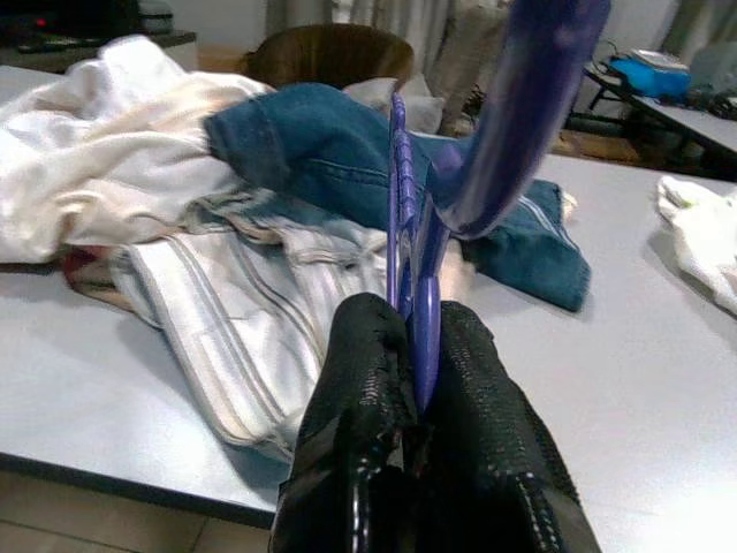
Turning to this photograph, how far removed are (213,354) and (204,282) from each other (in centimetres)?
5.0

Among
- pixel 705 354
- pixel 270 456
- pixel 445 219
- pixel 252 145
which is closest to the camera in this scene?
pixel 445 219

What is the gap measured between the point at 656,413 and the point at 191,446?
29.4cm

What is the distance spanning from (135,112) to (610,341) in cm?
42.8

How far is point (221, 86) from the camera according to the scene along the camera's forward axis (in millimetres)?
427

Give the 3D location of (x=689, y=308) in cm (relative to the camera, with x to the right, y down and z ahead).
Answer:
(30.0, 3.2, 43.5)

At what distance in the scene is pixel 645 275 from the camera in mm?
479

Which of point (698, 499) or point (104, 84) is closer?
point (698, 499)

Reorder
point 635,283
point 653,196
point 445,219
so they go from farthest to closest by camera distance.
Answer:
point 653,196 → point 635,283 → point 445,219

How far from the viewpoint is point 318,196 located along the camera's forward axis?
14.09 inches

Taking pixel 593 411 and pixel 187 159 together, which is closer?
pixel 593 411

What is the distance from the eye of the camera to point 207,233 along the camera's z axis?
0.357m

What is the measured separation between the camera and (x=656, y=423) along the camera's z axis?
0.998 ft

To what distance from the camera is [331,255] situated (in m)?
0.325

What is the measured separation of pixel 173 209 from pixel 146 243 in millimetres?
82

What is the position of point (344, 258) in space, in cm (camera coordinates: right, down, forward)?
(-1.6, -1.0, 32.5)

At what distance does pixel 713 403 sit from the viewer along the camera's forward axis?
0.328 m

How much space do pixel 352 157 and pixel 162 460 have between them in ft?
0.724

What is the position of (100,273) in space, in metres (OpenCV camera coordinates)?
(-0.187, 0.000, 0.328)

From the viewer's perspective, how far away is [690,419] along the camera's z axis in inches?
12.26

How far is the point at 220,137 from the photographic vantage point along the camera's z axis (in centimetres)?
29.0

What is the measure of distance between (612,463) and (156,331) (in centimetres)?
29.5

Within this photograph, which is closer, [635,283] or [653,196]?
[635,283]
